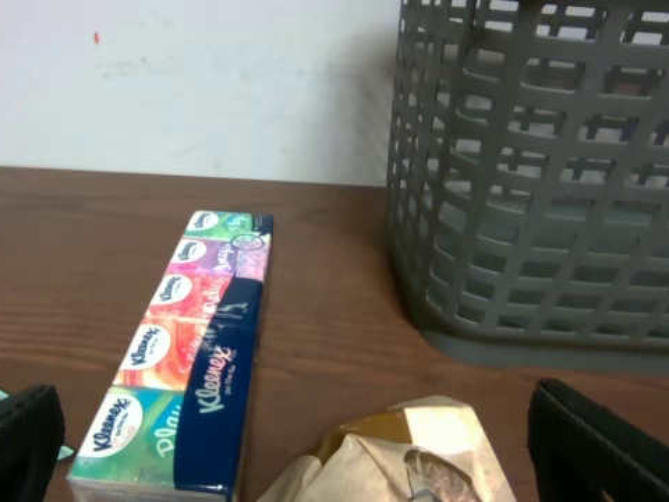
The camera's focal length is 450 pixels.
The arm's lateral step to align the jaws with the long Kleenex pack is 0.05 m to the left.
To bring the jaws onto the long Kleenex pack vertically in the wrist view, the gripper should travel 0.10 m down.
From the viewpoint of this photo, the long Kleenex pack is 0.21 m away.
